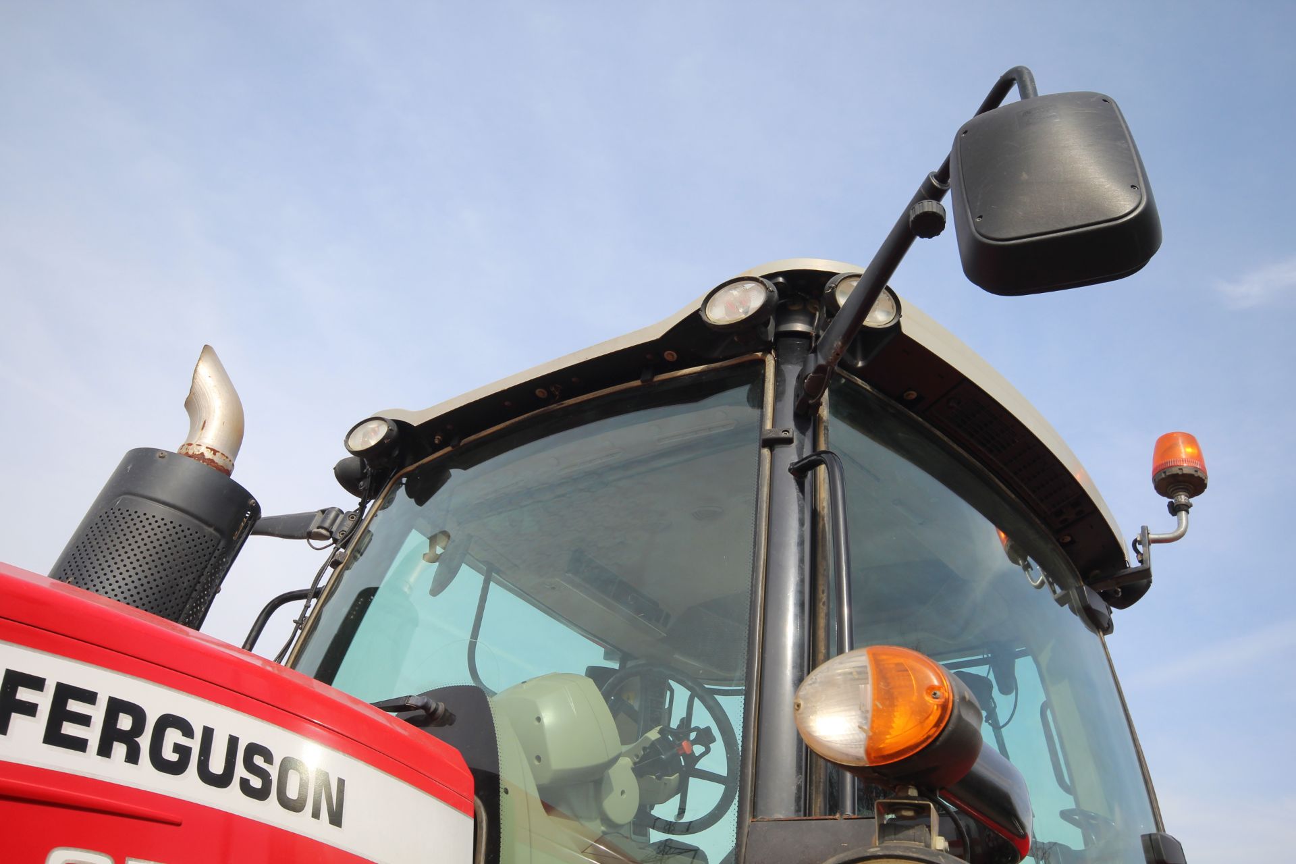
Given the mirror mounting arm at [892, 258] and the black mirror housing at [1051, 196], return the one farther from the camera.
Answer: The mirror mounting arm.
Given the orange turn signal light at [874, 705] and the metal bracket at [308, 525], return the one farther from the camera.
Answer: The metal bracket.
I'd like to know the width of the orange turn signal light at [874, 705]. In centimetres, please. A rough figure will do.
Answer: Approximately 19 centimetres.
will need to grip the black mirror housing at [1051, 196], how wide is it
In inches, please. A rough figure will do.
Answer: Approximately 10 inches.
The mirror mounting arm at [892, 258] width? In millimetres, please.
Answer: Approximately 36 millimetres.
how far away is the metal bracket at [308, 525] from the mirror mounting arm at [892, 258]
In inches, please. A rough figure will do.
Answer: Approximately 50 inches.
